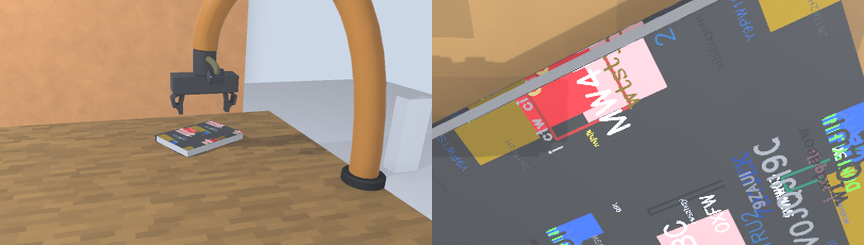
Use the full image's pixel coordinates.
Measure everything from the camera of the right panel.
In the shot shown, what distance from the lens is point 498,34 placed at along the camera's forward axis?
0.198m

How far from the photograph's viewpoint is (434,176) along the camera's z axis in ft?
0.658

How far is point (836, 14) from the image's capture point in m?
0.178

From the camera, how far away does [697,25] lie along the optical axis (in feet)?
0.585

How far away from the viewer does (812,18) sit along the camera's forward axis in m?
0.178

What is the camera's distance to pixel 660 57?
0.182 metres

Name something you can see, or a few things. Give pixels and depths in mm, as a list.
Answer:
- book (657, 178): 203 mm

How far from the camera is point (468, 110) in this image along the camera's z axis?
0.210m
